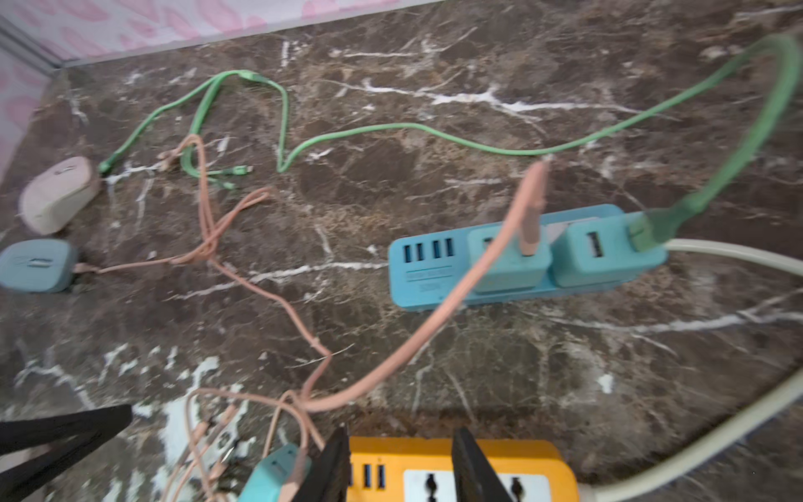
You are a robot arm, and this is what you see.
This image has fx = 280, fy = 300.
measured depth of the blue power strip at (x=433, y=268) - 20cm
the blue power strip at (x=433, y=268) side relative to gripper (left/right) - right
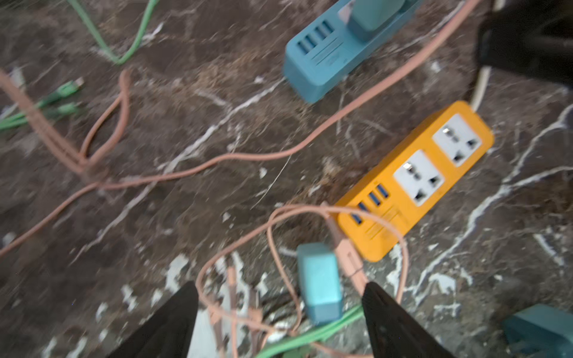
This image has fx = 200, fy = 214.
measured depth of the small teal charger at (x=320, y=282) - 15cm
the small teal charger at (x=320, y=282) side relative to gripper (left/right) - right
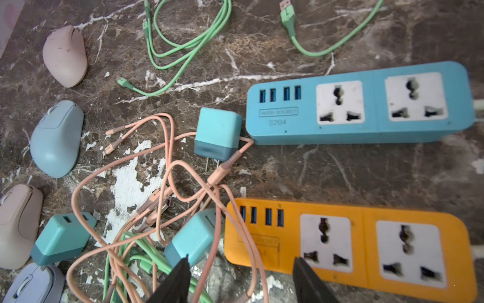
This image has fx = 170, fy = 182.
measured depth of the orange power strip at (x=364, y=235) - 12cm
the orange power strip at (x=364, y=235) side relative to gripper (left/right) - right
